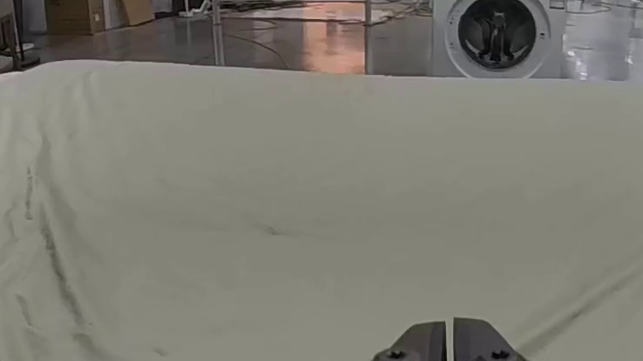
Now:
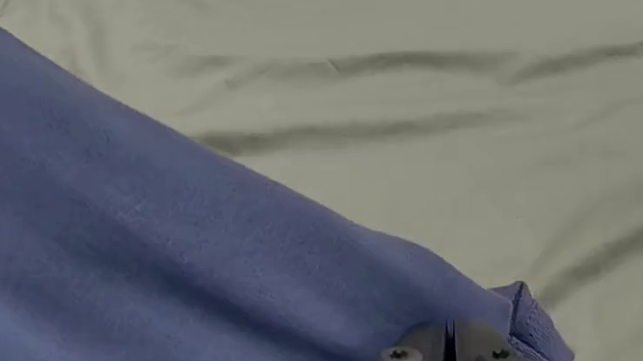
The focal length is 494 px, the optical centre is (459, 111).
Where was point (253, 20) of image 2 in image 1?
out of view
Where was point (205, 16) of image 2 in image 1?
out of view
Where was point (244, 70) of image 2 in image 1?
out of view
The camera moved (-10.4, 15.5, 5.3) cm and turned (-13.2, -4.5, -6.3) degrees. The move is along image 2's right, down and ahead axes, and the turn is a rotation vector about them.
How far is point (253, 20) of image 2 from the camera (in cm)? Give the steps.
In image 1: out of view, so can't triangulate
Estimated depth ≈ 27.7 cm
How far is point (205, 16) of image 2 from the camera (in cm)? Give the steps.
In image 1: out of view, so can't triangulate
Estimated depth ≈ 27.6 cm
